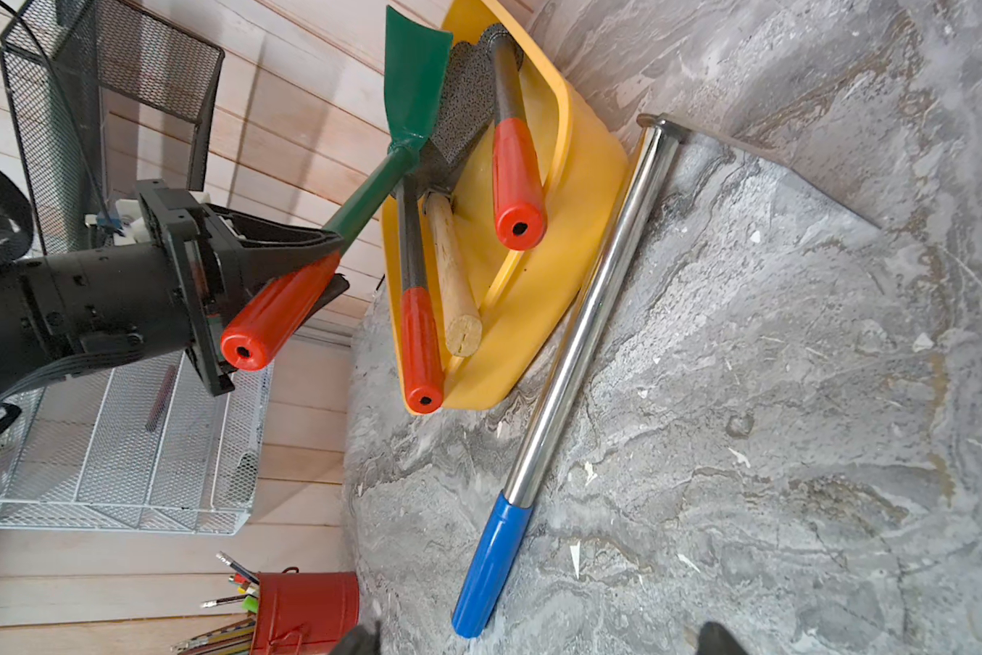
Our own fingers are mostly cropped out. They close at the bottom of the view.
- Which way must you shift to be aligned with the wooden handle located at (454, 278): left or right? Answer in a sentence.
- With respect to the fingers, the wooden handle located at (454, 278) is located on the left.
